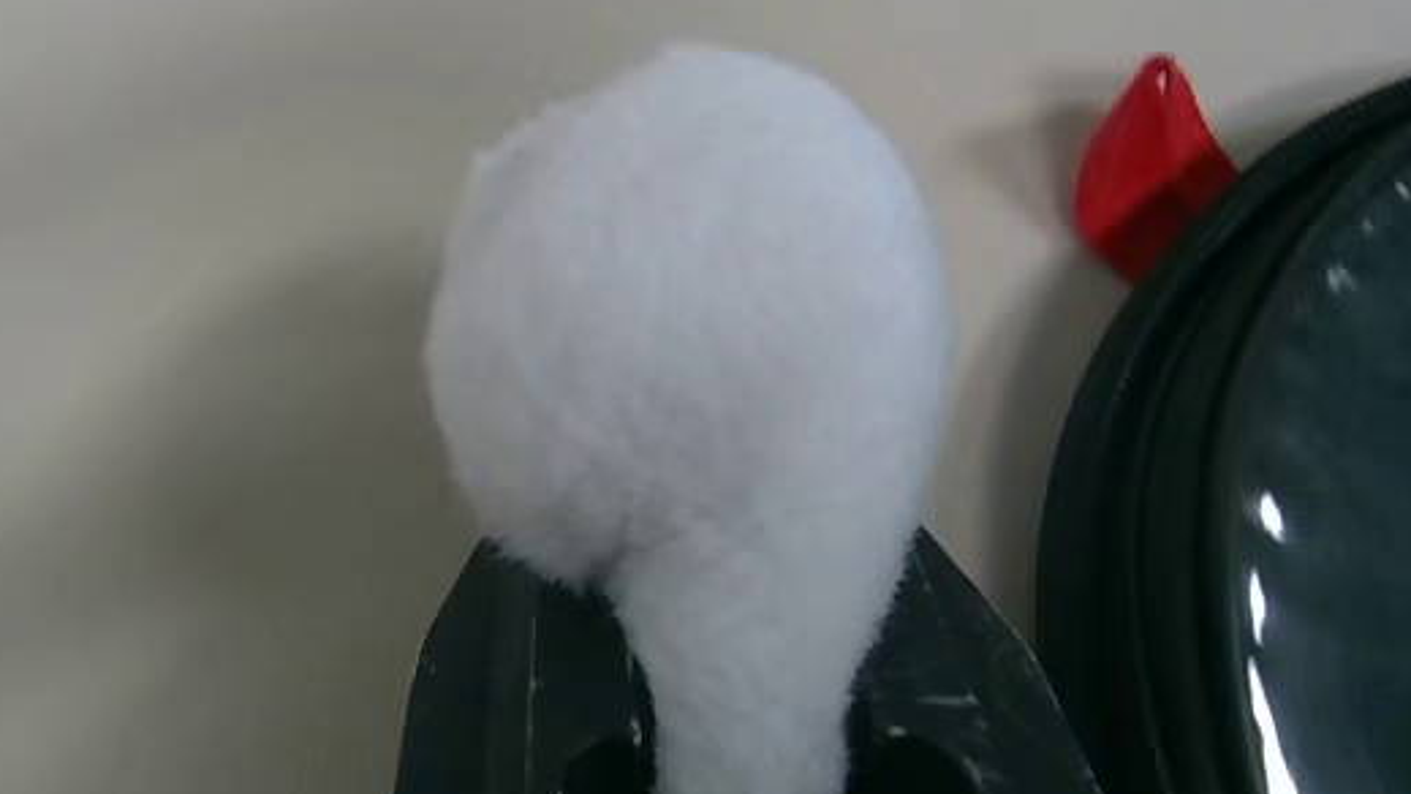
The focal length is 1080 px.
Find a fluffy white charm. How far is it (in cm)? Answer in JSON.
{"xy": [689, 341], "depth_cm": 6.0}
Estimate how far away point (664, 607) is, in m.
0.063
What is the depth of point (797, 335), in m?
0.061
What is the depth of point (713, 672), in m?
0.061
